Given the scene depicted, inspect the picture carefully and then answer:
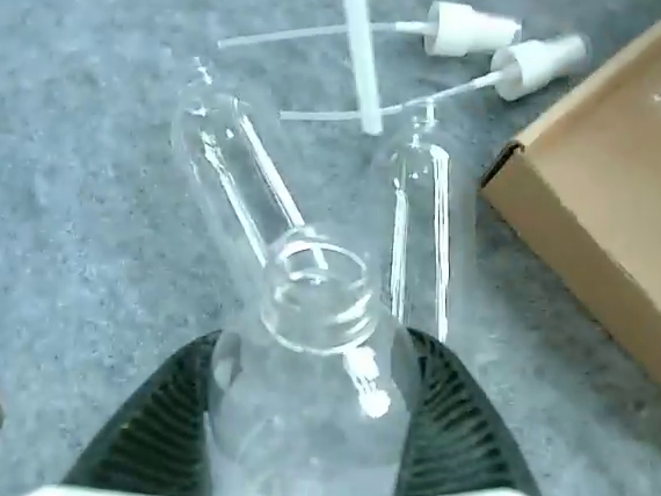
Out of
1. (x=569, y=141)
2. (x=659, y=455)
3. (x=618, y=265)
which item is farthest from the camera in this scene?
(x=569, y=141)

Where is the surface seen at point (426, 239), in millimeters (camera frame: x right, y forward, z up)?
(40, 219, 3)

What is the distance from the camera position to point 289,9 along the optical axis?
0.814 feet

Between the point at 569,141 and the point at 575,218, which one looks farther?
the point at 569,141

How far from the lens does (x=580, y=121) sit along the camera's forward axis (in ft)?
0.784

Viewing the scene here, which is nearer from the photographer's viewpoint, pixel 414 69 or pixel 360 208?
pixel 360 208

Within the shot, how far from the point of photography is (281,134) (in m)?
0.228

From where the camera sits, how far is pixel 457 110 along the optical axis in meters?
0.239

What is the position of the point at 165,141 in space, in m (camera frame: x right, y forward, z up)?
(-0.070, 0.223, 0.045)

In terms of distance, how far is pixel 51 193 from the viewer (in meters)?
0.212

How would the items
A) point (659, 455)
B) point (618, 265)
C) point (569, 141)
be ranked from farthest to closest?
point (569, 141) → point (659, 455) → point (618, 265)

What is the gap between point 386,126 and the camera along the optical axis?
234 mm

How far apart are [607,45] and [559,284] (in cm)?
12.8

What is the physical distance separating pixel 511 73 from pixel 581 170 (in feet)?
0.174

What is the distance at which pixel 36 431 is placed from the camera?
0.184 m

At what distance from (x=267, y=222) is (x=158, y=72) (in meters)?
0.086

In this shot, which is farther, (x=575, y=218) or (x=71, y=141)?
(x=71, y=141)

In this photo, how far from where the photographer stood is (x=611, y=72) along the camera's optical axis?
0.201m

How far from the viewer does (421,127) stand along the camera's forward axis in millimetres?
235

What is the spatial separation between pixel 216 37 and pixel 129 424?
19.9 cm

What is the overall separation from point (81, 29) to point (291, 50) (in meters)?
0.094

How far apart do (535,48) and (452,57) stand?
37 mm

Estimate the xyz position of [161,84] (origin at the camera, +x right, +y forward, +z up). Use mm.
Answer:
(-74, 231, 72)
